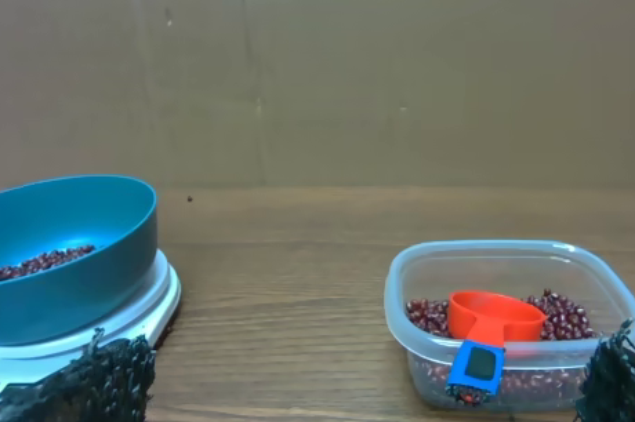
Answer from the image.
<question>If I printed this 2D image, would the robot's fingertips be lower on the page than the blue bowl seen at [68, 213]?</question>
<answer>Yes</answer>
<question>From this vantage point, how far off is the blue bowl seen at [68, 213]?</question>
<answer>0.403 metres</answer>
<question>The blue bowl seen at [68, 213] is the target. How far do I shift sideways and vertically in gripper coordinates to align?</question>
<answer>0.278 metres left, 0.107 metres down</answer>
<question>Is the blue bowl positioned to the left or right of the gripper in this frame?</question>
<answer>Left</answer>
